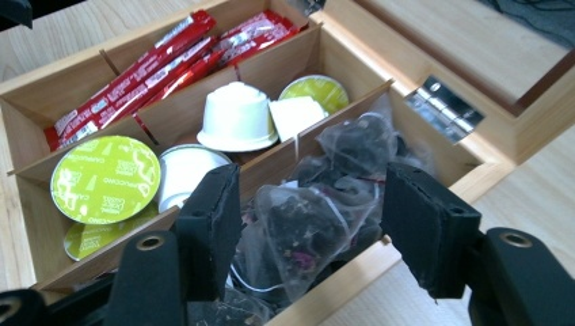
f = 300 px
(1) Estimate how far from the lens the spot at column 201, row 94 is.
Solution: 18.9 centimetres
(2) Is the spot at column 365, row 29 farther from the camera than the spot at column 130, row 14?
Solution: No
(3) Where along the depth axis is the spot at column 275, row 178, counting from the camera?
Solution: 17.2 centimetres
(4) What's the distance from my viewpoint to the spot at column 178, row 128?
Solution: 19.7 centimetres
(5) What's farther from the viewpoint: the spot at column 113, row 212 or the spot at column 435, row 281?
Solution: The spot at column 113, row 212
